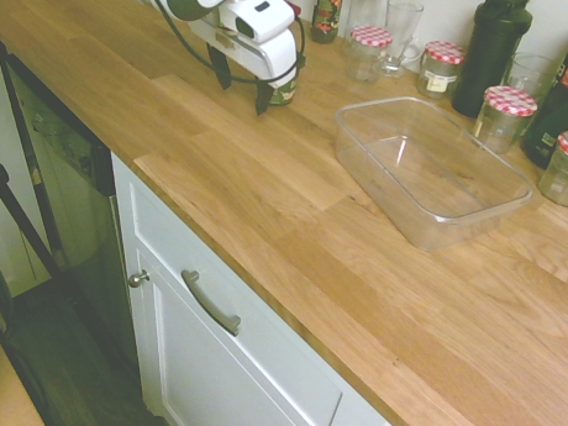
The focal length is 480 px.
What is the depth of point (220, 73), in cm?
77.1
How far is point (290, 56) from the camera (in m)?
0.63
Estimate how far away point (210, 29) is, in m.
0.70
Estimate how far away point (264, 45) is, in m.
0.61
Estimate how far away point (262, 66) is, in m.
0.65
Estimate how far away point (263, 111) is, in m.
0.75
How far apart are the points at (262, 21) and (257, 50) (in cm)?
5.5
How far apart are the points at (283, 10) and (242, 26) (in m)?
0.06
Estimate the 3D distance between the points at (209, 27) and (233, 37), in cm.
5.3
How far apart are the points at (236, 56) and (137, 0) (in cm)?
18.0
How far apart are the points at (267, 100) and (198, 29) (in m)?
0.15
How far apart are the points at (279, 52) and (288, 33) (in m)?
0.03
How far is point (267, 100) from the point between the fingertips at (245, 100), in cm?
6.3
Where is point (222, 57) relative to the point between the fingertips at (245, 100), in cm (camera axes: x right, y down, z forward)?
-3.2, -6.3, -3.5
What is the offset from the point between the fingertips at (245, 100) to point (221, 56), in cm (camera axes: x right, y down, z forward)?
-3.4, -6.4, -3.9
